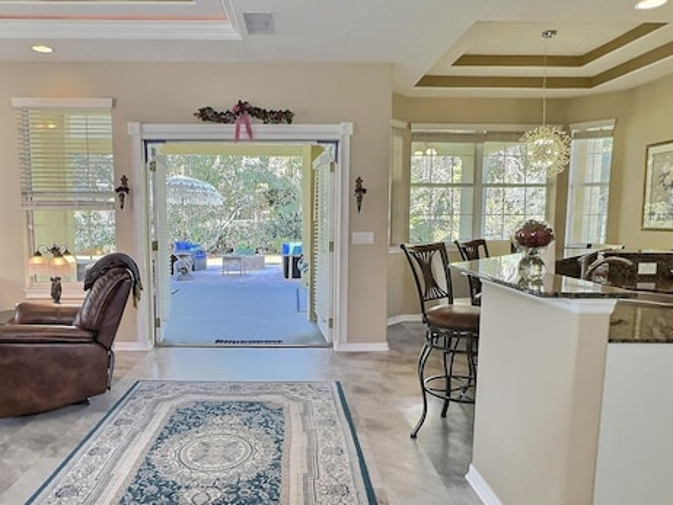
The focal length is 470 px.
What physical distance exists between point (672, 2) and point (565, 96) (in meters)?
2.73

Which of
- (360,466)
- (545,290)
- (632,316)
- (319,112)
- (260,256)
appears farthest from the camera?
(260,256)

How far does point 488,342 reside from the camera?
2420 mm

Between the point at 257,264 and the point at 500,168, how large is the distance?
6.58 metres

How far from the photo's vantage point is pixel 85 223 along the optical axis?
465 centimetres

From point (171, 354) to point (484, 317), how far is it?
10.5ft

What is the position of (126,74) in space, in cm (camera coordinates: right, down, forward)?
(-206, -173, 448)

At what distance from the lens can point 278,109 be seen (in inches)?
182

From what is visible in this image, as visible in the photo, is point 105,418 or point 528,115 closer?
point 105,418

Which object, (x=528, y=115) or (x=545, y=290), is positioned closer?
(x=545, y=290)

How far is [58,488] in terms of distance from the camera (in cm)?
222

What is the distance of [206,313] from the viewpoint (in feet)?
21.0

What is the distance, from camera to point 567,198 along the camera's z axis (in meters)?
6.39

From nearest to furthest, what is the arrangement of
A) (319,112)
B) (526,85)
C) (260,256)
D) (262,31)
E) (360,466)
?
(360,466), (262,31), (319,112), (526,85), (260,256)

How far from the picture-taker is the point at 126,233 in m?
4.57

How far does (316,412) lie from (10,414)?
2.05 metres

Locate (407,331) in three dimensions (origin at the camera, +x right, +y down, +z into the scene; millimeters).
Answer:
(819, 942, 5690)

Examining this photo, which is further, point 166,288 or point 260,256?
point 260,256

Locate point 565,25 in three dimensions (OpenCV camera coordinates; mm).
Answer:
(2066, -2064, 4573)

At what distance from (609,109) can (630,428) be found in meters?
5.33

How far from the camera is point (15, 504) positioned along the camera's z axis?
2089 mm

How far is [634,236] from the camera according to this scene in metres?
5.78

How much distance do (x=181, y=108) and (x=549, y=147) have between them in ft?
13.0
